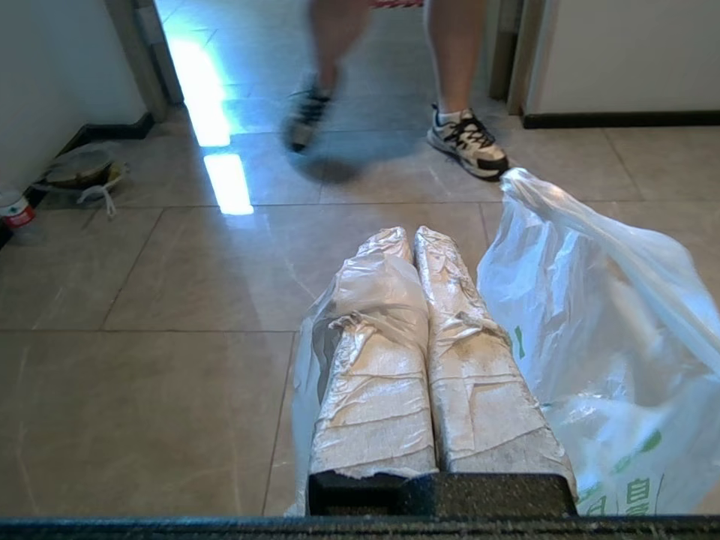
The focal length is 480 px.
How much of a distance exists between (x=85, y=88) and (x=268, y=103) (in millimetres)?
553

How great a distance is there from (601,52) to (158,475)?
1459mm

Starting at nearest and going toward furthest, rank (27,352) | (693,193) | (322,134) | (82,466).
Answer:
(82,466), (27,352), (693,193), (322,134)

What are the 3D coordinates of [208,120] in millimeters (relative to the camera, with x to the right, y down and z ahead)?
(-503, -498, 1628)

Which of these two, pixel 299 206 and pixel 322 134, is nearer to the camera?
pixel 299 206

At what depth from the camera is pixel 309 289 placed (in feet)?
3.431

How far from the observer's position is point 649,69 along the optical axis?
1.345 metres

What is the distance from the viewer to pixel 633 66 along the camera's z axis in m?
1.344

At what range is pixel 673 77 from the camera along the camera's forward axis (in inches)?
53.49

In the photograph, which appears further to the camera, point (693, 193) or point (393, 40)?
point (393, 40)

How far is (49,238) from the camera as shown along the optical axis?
1.227m

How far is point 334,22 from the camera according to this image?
3.824 feet

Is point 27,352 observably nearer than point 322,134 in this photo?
Yes

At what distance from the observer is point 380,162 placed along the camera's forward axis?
1388 mm

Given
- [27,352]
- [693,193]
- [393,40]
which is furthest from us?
[393,40]

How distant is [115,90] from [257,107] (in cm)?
43.6

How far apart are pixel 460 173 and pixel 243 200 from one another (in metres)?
0.586

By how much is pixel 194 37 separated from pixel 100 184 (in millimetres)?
1242

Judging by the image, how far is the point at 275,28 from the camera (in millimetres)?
2252

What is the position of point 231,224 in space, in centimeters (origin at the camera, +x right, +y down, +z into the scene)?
(-32.0, -11.3, 122.1)

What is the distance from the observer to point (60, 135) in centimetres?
142.9

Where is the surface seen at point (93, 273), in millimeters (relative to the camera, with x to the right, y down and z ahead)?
(-611, 8, 1121)

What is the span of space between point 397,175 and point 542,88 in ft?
1.669
